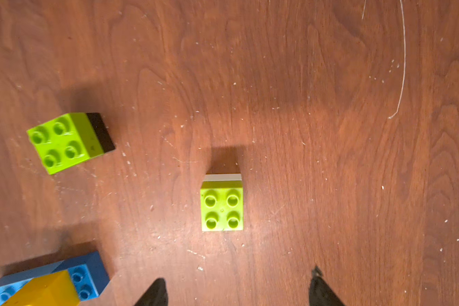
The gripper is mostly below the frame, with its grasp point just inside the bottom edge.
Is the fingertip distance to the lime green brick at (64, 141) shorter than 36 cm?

yes

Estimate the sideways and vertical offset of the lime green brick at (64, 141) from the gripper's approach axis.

left 13.7 cm, up 2.4 cm

